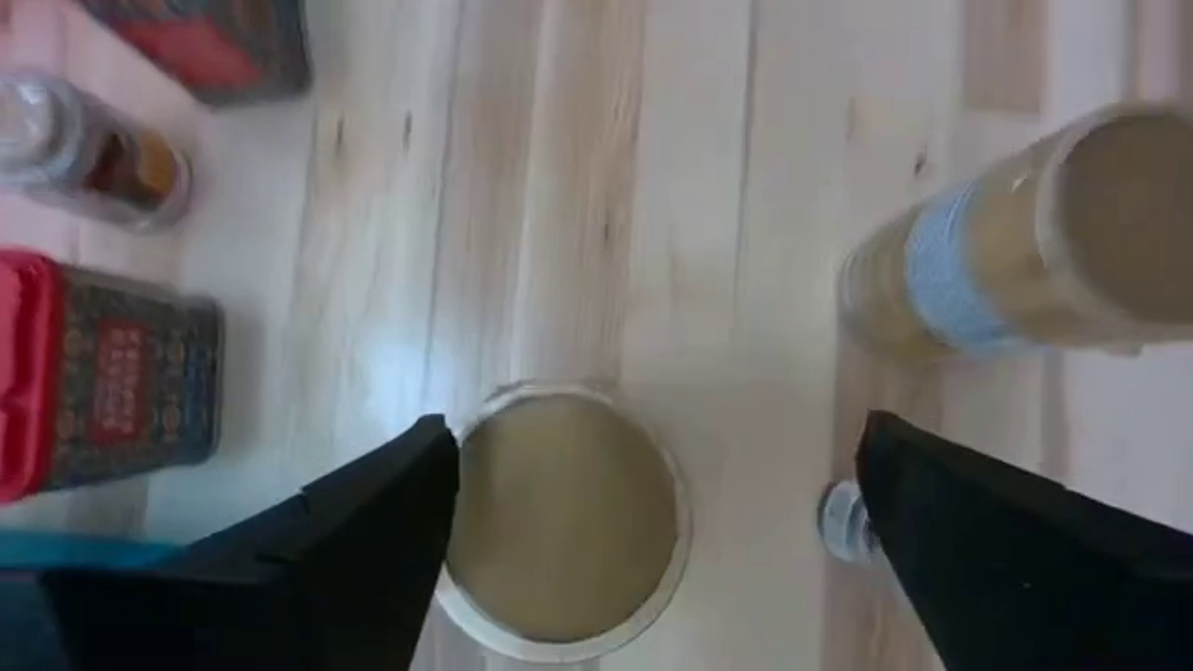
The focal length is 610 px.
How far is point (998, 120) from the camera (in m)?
0.27
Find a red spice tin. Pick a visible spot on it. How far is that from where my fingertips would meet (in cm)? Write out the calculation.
Where the fingertips would meet: at (658, 446), depth ≈ 11.0 cm
Red spice tin: at (109, 342), depth ≈ 17.4 cm
Forward = object depth - fingertip depth = 17.4 - 11.0 = 6.4 cm
Right of the fingertips ≈ -15.4 cm
Down from the fingertips ≈ -1.9 cm
Total distance = sqrt(forward^2 + right^2 + down^2) = sqrt(6.4^2 + (-15.4)^2 + (-1.9)^2) = 16.8 cm
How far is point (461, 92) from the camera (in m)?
0.25
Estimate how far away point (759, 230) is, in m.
0.25
